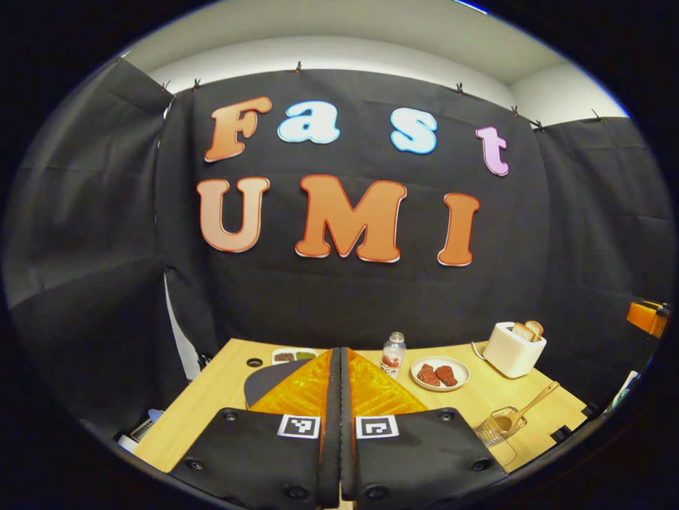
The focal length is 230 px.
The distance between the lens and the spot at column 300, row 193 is 73.1 centimetres.
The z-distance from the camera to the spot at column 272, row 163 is 71.6 centimetres.
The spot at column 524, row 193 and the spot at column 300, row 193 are 94.9 centimetres apart.
